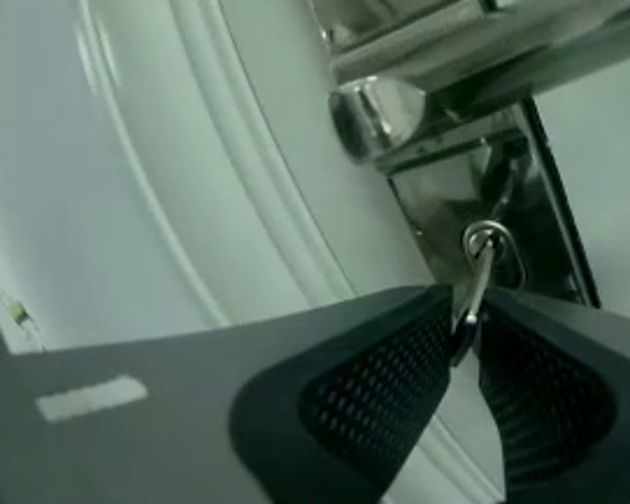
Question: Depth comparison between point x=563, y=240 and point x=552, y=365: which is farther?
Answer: point x=563, y=240

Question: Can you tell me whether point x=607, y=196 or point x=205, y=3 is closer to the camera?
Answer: point x=607, y=196

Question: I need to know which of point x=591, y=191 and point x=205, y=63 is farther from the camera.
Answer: point x=205, y=63

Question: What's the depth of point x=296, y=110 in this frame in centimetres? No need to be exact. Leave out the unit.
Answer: 16

